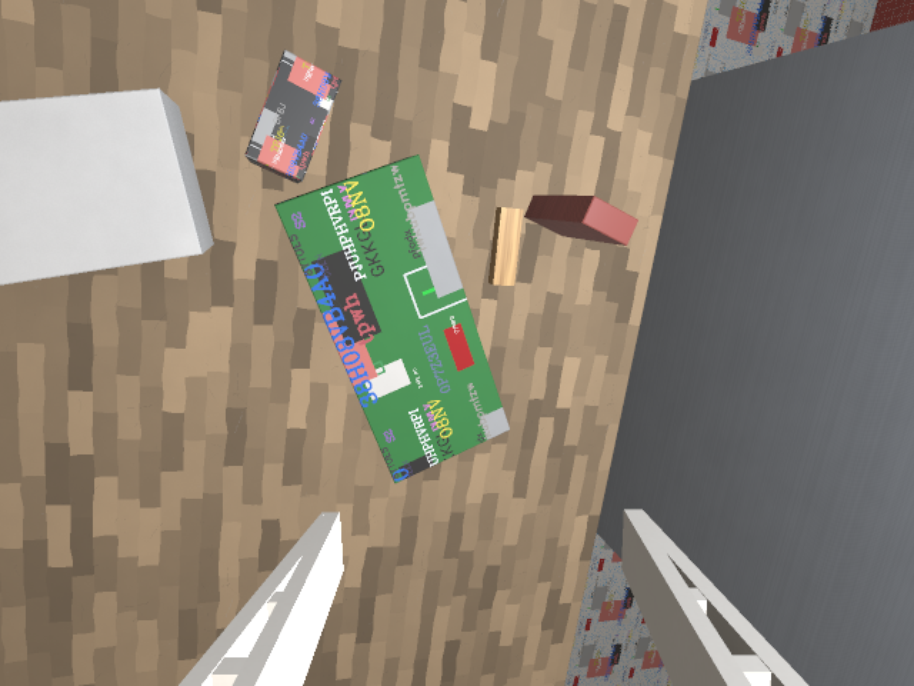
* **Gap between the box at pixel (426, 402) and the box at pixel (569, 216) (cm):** 8.1
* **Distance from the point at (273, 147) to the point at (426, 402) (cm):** 21.9
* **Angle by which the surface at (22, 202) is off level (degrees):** 0
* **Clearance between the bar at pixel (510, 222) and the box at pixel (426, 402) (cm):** 3.3
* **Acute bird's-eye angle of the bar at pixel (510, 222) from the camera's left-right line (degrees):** 84
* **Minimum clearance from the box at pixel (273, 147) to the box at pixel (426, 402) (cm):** 0.8
